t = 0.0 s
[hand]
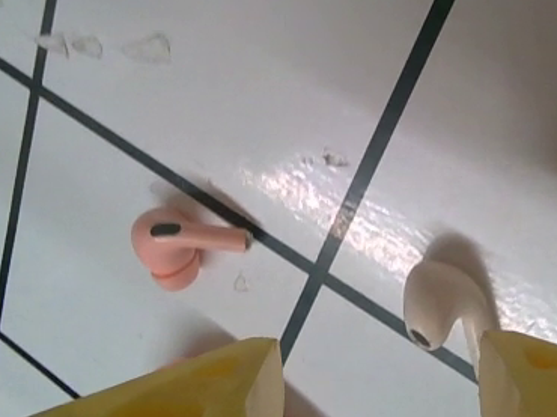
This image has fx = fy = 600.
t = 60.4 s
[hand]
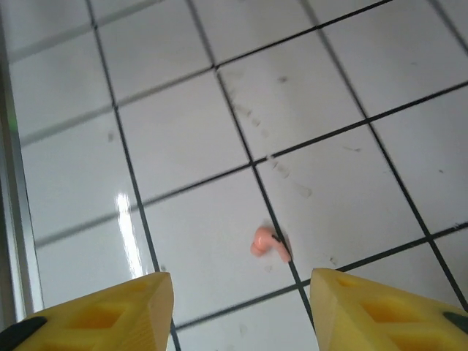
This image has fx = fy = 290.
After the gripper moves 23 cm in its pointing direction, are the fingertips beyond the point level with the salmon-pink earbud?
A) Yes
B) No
A
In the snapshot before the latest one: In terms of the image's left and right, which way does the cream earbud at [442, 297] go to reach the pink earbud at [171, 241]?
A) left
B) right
A
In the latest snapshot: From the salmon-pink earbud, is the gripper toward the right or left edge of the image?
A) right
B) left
B
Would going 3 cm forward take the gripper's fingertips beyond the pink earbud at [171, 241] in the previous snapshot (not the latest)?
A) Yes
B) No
B
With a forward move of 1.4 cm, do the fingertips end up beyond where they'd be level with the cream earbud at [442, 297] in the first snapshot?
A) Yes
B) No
B
